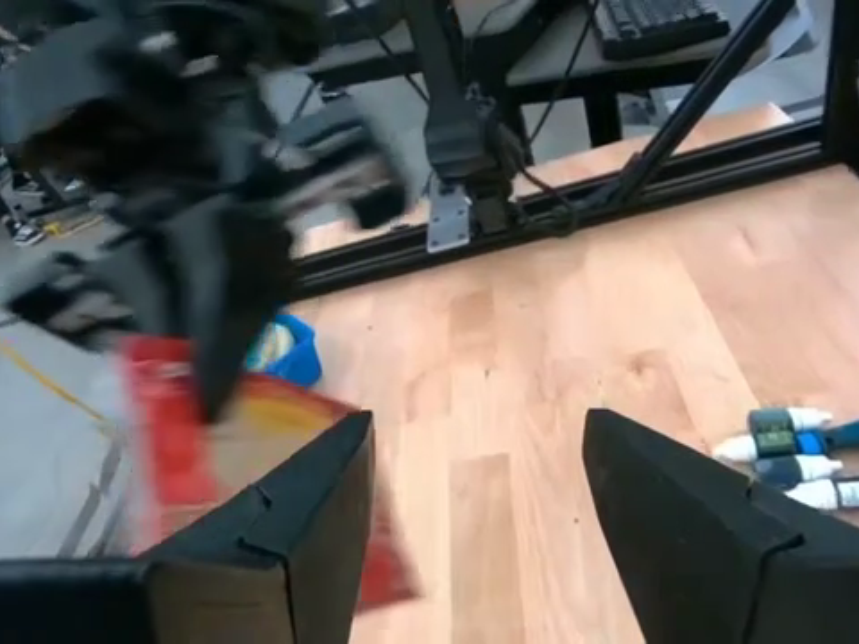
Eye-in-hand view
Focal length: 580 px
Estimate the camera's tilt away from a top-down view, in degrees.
51 degrees

